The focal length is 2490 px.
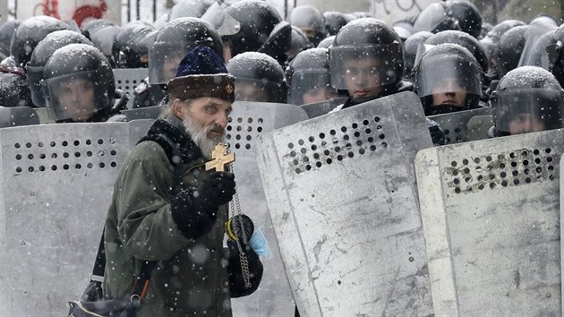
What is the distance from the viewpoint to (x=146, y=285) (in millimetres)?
9273

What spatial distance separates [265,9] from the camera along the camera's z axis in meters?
20.5

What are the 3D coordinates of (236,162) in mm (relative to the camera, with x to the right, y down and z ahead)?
(-240, 21, 13266)

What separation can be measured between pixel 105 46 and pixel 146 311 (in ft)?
52.0

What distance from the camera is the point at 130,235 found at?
8.99 m

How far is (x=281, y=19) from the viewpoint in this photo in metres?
20.8

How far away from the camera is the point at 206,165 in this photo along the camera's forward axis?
914 centimetres

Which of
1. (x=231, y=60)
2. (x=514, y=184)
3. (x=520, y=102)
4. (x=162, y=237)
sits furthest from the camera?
(x=231, y=60)

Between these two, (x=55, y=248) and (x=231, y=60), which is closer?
(x=55, y=248)

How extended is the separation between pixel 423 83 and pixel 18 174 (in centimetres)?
339

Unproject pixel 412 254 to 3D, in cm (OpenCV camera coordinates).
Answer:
(59, 44, 1134)

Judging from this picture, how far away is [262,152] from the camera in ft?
38.5

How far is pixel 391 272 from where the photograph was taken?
11375 mm

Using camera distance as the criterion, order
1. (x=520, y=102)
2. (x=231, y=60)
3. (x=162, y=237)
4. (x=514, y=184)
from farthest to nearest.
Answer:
(x=231, y=60), (x=520, y=102), (x=514, y=184), (x=162, y=237)

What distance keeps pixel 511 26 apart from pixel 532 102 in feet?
37.2

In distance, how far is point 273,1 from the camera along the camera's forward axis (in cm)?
3484

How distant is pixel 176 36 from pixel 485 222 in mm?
5859

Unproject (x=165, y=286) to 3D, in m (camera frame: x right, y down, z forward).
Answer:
(-0.44, 0.48, 9.31)

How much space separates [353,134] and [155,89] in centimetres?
659

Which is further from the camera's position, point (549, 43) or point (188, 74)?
point (549, 43)

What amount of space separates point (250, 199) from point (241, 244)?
11.0ft

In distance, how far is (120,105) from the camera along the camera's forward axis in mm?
16719

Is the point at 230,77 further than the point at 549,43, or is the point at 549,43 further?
the point at 549,43
